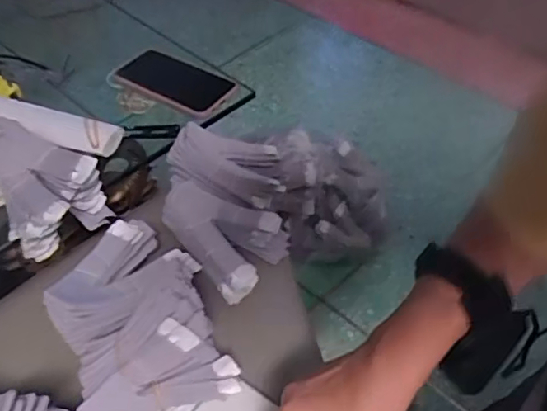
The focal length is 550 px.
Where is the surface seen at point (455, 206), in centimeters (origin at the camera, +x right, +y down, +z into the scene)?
(39.5, 0.3, 119.9)

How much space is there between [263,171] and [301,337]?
0.211 meters

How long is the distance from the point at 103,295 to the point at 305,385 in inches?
8.16

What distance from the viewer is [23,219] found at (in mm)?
521

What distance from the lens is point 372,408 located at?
1.190 ft

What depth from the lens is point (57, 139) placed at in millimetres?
654

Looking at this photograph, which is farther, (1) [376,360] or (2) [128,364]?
(2) [128,364]

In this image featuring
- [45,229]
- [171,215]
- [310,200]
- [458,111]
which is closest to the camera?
[45,229]

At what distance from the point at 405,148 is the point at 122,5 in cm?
180.1

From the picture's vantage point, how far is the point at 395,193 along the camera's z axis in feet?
3.916

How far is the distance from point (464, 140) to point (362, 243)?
1.775 ft

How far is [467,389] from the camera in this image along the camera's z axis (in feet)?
1.353

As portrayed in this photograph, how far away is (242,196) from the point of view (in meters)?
0.607

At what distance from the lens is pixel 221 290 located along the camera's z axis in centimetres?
55.6

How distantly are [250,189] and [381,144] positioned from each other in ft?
2.743

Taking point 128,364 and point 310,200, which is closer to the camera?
point 128,364

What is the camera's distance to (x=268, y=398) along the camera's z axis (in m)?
0.482

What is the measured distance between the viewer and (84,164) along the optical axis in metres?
0.544

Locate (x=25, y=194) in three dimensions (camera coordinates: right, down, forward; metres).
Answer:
(-0.236, -0.011, 0.530)

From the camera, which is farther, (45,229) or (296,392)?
(45,229)

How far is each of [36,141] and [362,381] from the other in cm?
39.7

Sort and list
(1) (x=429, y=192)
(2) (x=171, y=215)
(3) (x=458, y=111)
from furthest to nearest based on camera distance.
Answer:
(3) (x=458, y=111) > (1) (x=429, y=192) > (2) (x=171, y=215)

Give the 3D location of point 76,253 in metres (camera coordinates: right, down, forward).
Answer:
(-0.214, 0.052, 0.603)
